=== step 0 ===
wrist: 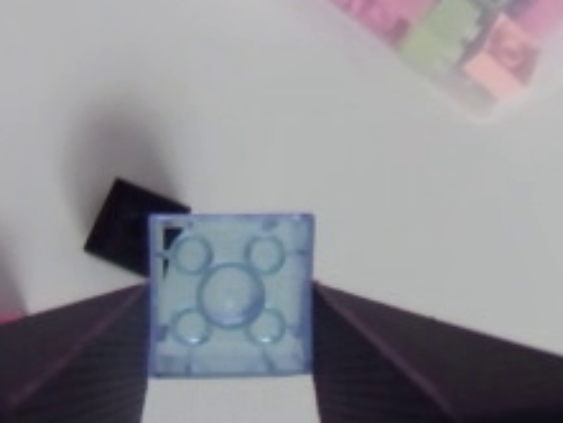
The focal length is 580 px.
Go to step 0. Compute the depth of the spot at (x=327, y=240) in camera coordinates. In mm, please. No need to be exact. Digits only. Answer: 249
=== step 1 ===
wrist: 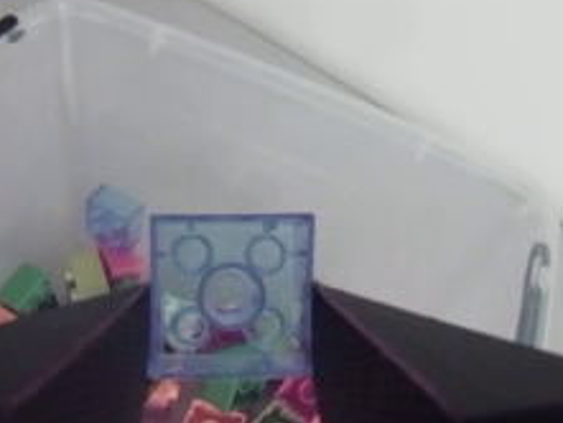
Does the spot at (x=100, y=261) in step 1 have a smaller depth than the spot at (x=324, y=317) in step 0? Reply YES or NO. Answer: NO
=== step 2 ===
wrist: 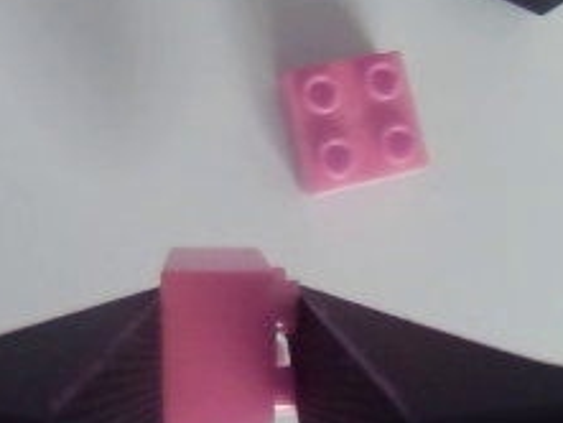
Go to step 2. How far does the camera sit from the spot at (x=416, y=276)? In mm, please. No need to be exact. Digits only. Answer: 164
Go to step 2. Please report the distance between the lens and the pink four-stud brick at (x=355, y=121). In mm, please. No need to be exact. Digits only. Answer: 142
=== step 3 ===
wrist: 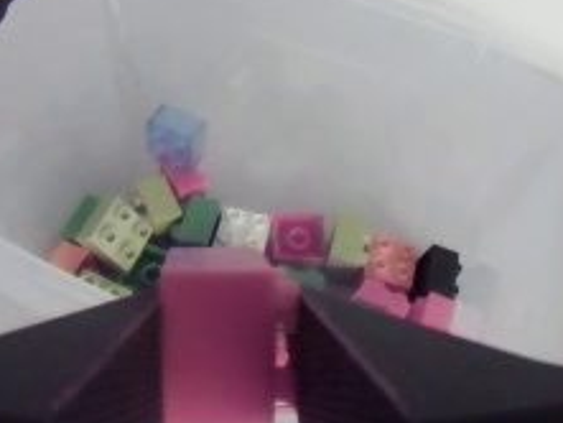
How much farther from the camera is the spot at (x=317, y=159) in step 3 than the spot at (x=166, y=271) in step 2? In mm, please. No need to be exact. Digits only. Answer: 248
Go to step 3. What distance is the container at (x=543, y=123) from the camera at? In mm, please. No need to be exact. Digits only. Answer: 264
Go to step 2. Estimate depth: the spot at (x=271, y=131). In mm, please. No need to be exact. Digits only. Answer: 160
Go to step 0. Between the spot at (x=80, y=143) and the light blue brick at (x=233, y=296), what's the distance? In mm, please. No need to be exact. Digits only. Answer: 163
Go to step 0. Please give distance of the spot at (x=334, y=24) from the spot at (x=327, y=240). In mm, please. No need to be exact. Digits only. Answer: 109
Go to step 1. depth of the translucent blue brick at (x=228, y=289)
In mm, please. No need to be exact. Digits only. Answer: 104
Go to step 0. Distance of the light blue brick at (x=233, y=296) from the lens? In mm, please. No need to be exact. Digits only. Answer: 102
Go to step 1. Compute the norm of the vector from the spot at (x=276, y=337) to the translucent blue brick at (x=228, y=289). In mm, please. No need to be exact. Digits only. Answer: 13
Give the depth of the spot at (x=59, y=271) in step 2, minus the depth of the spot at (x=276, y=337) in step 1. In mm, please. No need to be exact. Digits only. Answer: 53
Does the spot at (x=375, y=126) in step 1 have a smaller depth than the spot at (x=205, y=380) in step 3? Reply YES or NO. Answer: NO
